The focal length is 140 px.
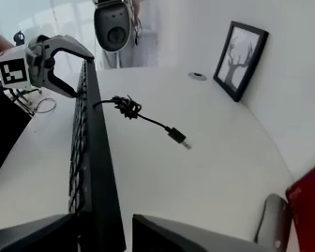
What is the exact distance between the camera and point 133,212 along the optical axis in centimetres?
16.2

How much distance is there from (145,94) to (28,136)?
0.322 metres

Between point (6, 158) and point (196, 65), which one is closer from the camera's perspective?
point (6, 158)

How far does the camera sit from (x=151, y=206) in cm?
17.3

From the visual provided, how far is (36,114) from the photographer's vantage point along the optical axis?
0.967 ft

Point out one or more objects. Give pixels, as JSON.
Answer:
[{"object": "keyboard", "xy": [92, 156]}]

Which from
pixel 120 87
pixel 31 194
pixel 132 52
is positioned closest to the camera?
pixel 31 194

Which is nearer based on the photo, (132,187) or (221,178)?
(132,187)

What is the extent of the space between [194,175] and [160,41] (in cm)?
153.8

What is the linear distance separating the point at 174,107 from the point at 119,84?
0.196 m

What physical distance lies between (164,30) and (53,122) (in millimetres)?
1329

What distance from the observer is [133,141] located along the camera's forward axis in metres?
0.258

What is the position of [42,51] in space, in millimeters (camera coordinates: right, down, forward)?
(-217, -168, 214)

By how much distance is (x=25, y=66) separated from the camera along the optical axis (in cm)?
19.2

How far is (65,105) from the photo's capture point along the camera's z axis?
0.336 metres

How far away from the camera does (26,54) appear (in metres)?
0.185

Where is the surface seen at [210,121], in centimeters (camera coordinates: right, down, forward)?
(11.9, -1.2, 33.4)

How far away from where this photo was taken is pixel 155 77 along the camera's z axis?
49.9 centimetres
